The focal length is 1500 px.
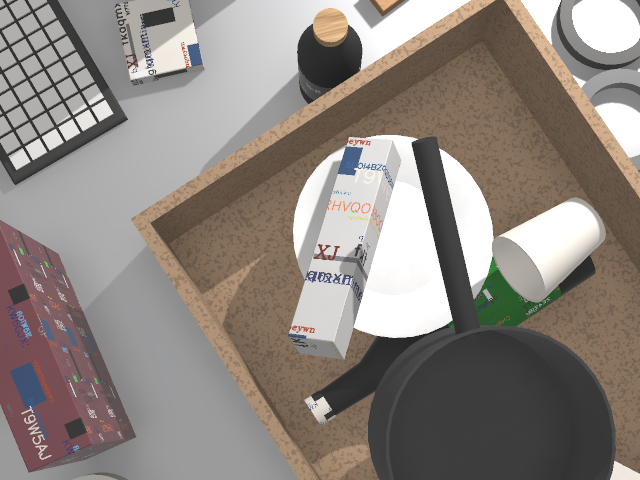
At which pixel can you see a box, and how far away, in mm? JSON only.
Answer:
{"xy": [345, 248], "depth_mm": 1327}

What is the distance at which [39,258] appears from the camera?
4.429 feet

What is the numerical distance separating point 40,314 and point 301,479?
27.1cm

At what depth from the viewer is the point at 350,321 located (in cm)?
131.6

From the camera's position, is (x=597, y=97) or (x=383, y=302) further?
(x=597, y=97)

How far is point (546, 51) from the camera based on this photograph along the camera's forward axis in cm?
134.6

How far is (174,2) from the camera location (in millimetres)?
1497

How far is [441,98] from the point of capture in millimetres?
1511

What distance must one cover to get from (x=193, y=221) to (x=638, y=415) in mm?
476

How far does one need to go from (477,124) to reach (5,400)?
57.0cm

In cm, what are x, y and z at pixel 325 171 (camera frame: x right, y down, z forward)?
(0.5, -6.4, 140.7)

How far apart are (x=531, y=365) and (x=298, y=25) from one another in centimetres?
41.9

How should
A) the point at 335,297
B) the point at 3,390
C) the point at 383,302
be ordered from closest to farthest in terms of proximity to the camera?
the point at 3,390 → the point at 335,297 → the point at 383,302

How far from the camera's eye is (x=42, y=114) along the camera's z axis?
1.498m

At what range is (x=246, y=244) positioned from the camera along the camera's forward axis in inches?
58.84

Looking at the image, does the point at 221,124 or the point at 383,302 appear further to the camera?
the point at 221,124

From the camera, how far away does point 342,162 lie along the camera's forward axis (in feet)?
4.513

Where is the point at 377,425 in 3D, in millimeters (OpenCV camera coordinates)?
(50, 163, 1316)
